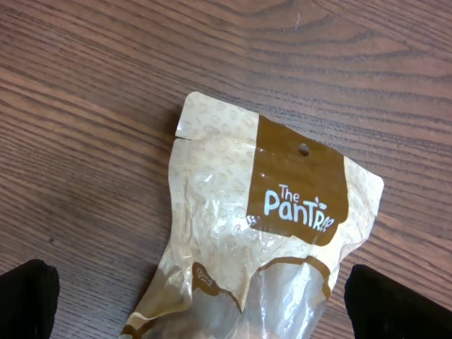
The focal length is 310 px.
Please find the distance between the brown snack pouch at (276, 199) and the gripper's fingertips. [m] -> 0.078 m
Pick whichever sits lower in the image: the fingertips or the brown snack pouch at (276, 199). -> the fingertips
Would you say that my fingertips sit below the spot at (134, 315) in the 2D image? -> no
